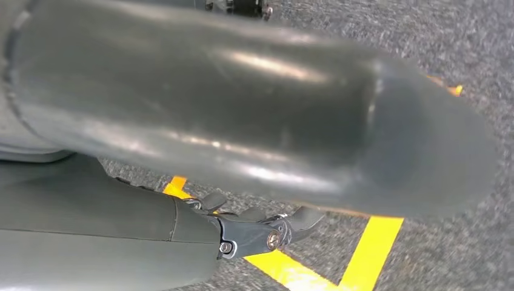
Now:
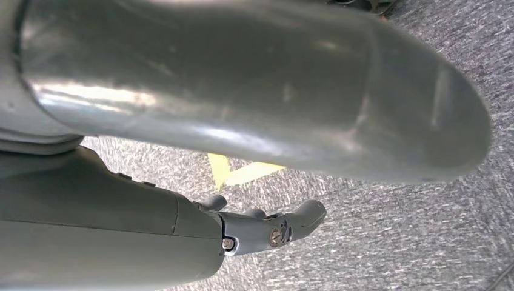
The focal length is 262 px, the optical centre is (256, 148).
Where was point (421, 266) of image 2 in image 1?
out of view
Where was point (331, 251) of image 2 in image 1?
out of view
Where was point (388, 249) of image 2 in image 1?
out of view
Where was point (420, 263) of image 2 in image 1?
out of view
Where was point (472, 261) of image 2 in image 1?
out of view
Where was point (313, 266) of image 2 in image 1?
out of view
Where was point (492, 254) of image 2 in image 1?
out of view
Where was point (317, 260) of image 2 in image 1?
out of view
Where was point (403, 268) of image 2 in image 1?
out of view
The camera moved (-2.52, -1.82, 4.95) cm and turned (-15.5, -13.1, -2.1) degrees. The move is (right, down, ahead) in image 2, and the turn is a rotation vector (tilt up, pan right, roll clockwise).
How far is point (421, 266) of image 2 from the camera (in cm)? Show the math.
Match in image 1: out of view, so can't triangulate
Depth by eye ≈ 47.5 cm
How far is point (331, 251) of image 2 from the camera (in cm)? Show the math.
Match in image 1: out of view, so can't triangulate
Depth by eye ≈ 55.7 cm
